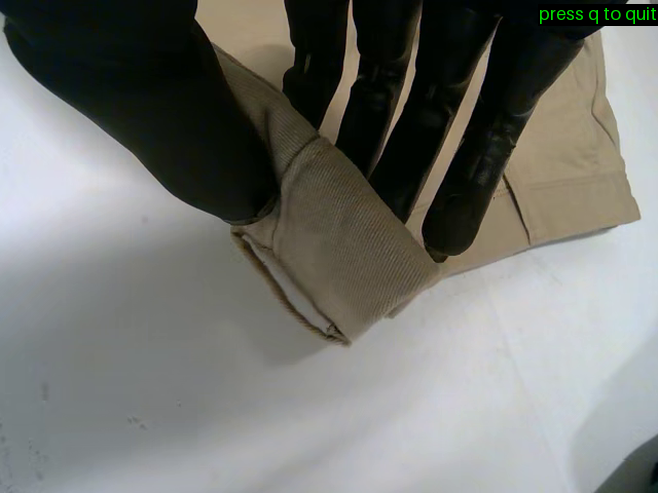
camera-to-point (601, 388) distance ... 10.7 inches
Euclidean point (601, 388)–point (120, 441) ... 11.5 inches
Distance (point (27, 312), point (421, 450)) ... 7.1 inches
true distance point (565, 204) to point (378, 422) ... 8.7 inches
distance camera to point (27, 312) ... 5.7 inches
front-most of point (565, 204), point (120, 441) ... point (120, 441)
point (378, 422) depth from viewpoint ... 7.6 inches
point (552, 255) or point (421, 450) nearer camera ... point (421, 450)
